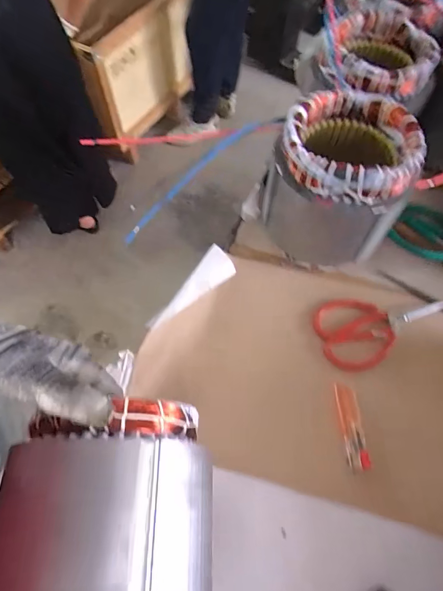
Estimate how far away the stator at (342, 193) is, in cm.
43.6
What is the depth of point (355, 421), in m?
0.380
